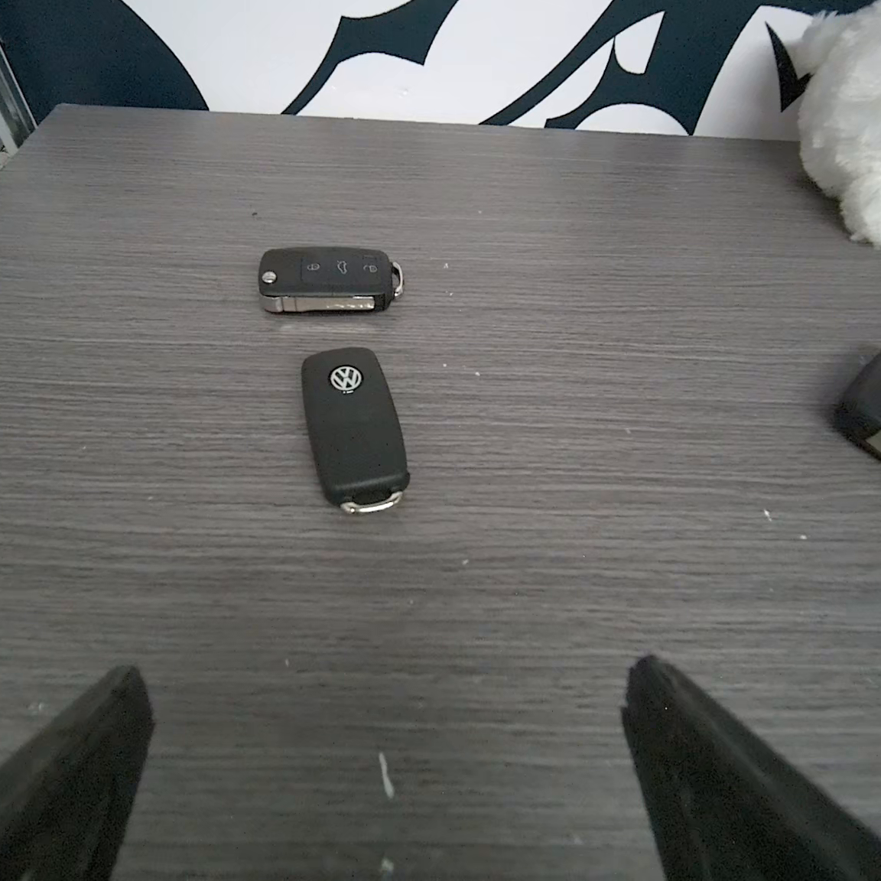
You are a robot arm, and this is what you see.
The true length of the black car key @ 355,436, not its pixel size, is 6.6 cm.
Edge to edge, the black car key @ 355,436 spans 3.4 cm.
Looking through the camera, the black car key @ 355,436 is about 19.0 cm away.
